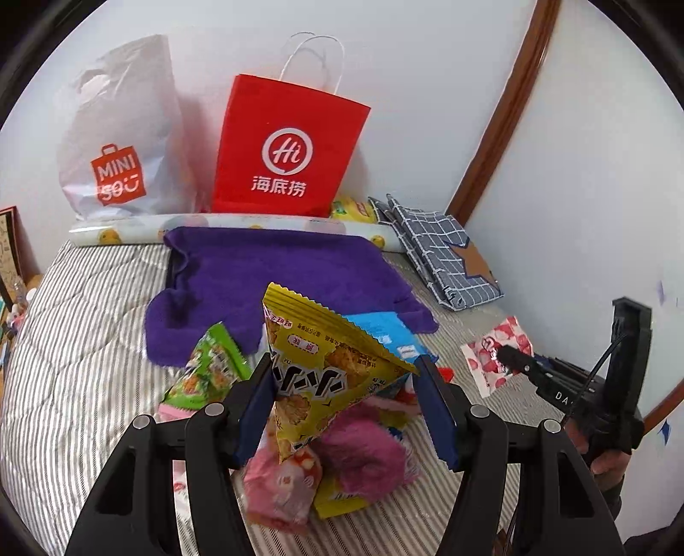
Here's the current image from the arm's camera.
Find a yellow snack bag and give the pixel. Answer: (325, 368)
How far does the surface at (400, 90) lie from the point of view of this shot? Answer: The surface at (400, 90) sits about 45.7 centimetres away.
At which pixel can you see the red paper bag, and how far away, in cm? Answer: (287, 150), 38.4 centimetres
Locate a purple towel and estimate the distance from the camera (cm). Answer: (278, 274), 37.3 centimetres
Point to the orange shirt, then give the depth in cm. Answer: The camera can't see the orange shirt from here.
